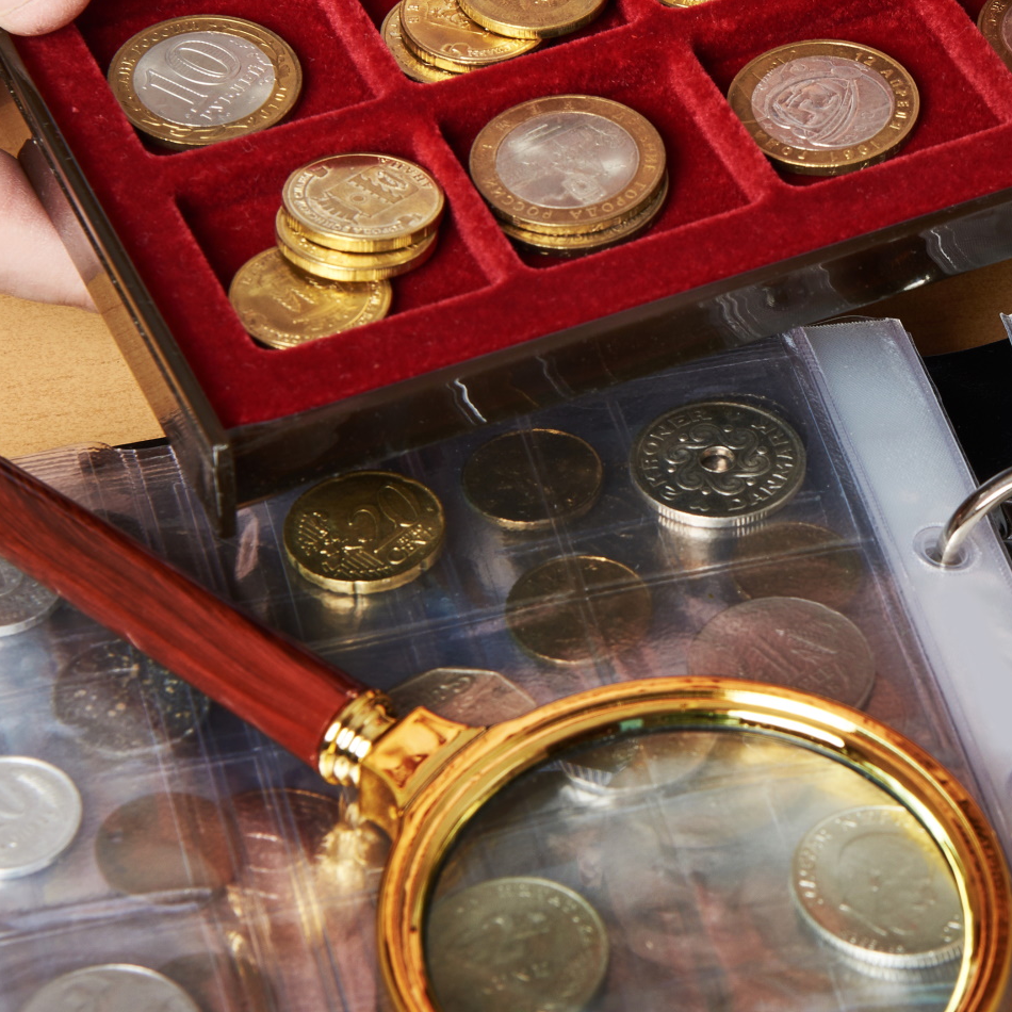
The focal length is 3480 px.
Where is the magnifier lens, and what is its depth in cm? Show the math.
Pixel: (695, 932)
Edge pixels: (422, 932), (962, 932)
Size in pixels = 962 - 422 = 540 px
Actual size ≈ 6.7 cm
Depth = focal length * actual size / size in pixels = 3480 * 6.7 / 540 = 43.2 cm
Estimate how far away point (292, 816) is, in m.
0.451
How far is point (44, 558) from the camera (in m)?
0.457
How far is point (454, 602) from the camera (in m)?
0.476
